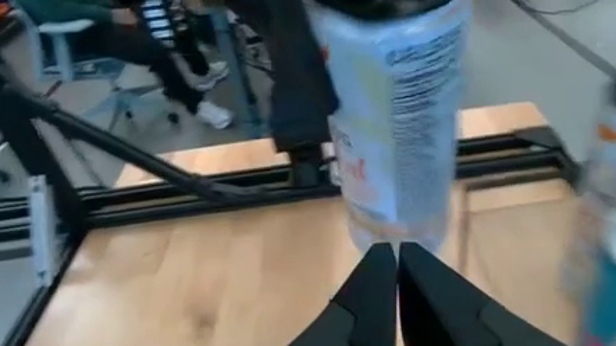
> How far away from the viewer does the spot at 586,313 sit?
(A) 196 mm (B) 358 mm
(A) 196 mm
> Which has the larger distance to the camera, the spot at 615,22 or the spot at 558,317?
(A) the spot at 615,22 (B) the spot at 558,317
(A) the spot at 615,22
> How far away does the spot at 156,145 sit from the point where this was shot?
(A) 4252 mm (B) 2509 mm
(B) 2509 mm
> Let me know the depth of the spot at 246,253.
(A) 618 mm (B) 1182 mm
(A) 618 mm
> Check which of the spot at 138,124 and the spot at 530,216 is farther from the camera.
(A) the spot at 530,216 (B) the spot at 138,124
(B) the spot at 138,124
> The spot at 586,313 to the spot at 138,124, how far?
(A) 2808 mm (B) 1759 mm
(A) 2808 mm
